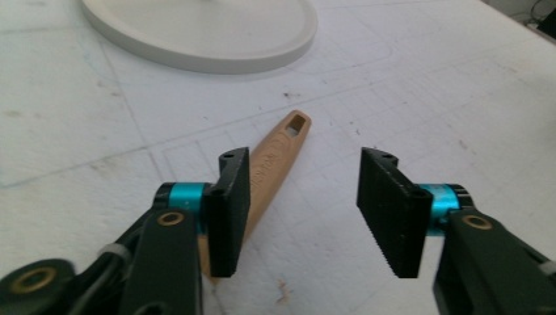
depth at the handle at <279, 154>: 166mm
distance camera to the spot at <220, 256>: 76mm
direct distance the spot at <220, 256>–the handle at <279, 154>: 96mm
the spot at <70, 120> depth from viewpoint: 159mm
depth at the spot at <446, 85>: 283mm
the spot at <160, 126> depth estimate: 171mm
distance from camera to the spot at <472, 82>: 302mm
